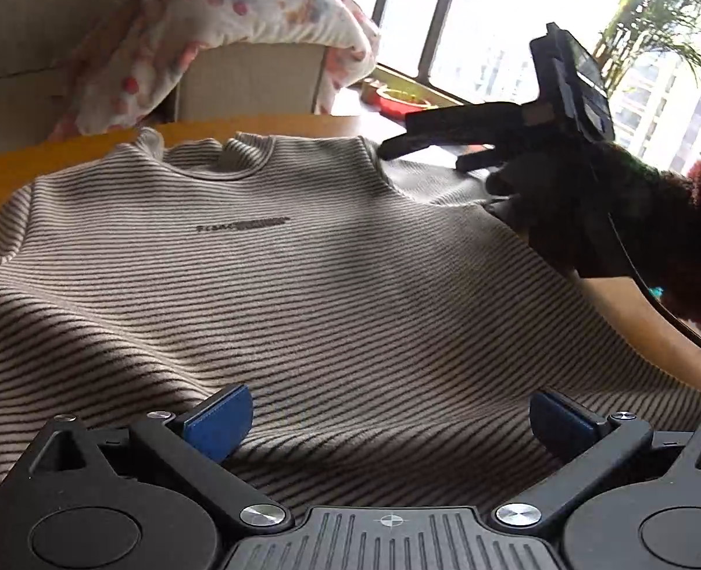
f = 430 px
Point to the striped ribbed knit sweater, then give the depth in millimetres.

column 249, row 296, 205 millimetres

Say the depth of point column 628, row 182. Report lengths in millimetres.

About 238 millimetres

